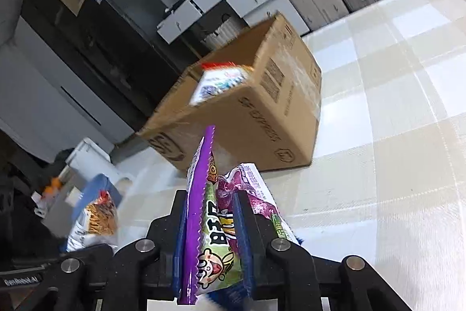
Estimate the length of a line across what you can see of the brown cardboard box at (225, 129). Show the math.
Real span ≈ 24.8 cm
Edge pixels: (173, 164), (320, 69)
Span in pixels = √((320 − 173)² + (164 − 69)²) = 175 px
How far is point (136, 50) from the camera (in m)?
2.204
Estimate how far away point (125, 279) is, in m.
0.059
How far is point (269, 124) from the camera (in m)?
0.215
